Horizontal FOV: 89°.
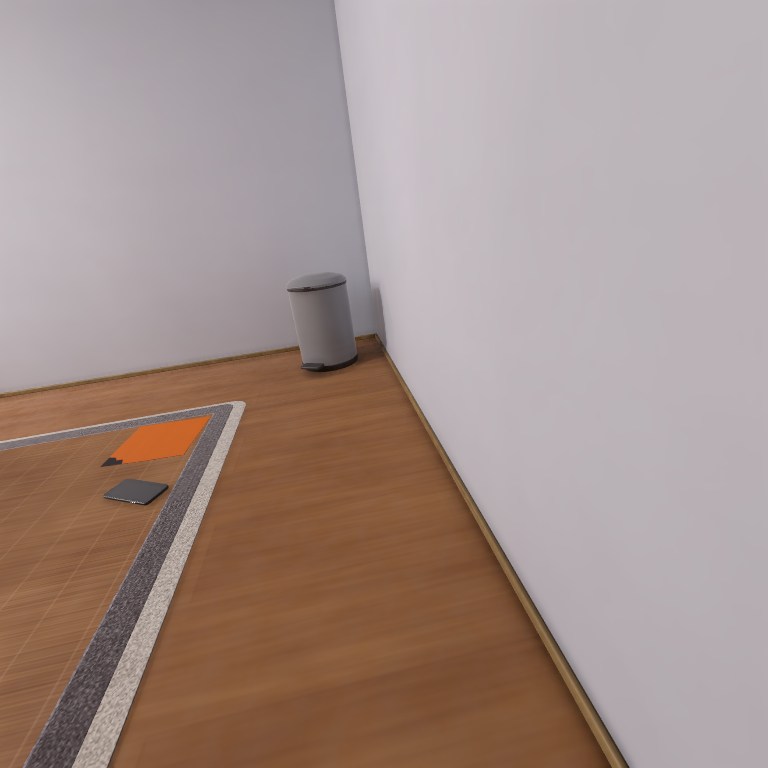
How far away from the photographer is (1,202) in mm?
1551

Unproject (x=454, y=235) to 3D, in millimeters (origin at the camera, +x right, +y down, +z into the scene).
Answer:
(116, -244, 636)

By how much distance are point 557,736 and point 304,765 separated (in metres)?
0.292

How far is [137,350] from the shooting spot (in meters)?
1.847

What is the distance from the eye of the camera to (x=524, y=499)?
1.779 ft

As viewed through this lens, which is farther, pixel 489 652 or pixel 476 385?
pixel 476 385

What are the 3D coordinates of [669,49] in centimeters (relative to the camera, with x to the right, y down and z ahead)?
(16.8, -19.7, 22.8)

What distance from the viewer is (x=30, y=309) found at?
5.606ft

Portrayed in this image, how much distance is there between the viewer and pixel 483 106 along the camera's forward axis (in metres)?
0.463

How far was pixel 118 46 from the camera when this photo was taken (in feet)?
4.709

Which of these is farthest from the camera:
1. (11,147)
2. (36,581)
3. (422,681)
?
(11,147)

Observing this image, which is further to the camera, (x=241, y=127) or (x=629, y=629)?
(x=241, y=127)

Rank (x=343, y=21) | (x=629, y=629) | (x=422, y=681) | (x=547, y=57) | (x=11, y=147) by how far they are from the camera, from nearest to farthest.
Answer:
(x=547, y=57) → (x=629, y=629) → (x=422, y=681) → (x=343, y=21) → (x=11, y=147)

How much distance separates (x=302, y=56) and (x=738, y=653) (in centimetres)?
203.4

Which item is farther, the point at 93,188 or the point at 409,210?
the point at 93,188

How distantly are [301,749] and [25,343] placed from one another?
2.100 meters

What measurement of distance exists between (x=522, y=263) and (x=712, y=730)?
1.404ft

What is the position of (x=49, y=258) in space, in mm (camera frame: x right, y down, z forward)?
(-1427, -536, 1649)

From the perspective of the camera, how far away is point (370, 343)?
1924 mm

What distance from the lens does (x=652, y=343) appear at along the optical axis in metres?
0.277

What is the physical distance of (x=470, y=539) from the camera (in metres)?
0.719

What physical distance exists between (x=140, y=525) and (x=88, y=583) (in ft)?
0.484

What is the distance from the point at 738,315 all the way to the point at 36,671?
0.934 m
